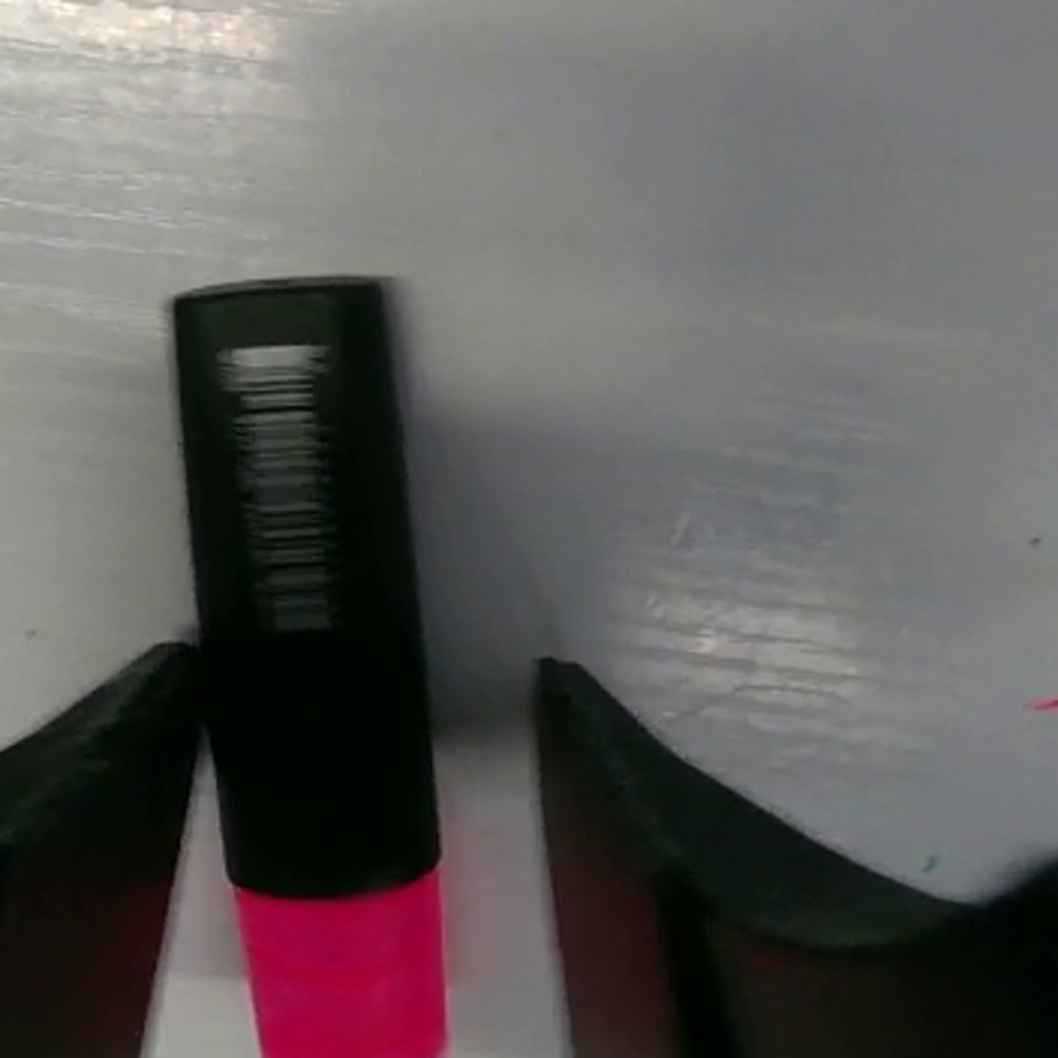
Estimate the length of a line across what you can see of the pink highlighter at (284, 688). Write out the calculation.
Physical size ≈ 2.6 cm
Endpoints: (202, 696), (424, 677)
Size in the image = √((424 − 202)² + (696 − 677)²) = 223 px
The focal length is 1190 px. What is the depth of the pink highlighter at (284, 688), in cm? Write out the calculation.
Distance from the camera = focal length × physical size / size in the image = 1190 × 2.6 / 223 = 13.9 cm
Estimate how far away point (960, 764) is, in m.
0.155
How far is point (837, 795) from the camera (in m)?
0.157
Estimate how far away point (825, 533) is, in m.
0.144
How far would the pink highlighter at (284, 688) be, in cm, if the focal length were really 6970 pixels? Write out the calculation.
Distance from the camera = focal length × physical size / size in the image = 6970 × 2.6 / 223 = 81.3 cm
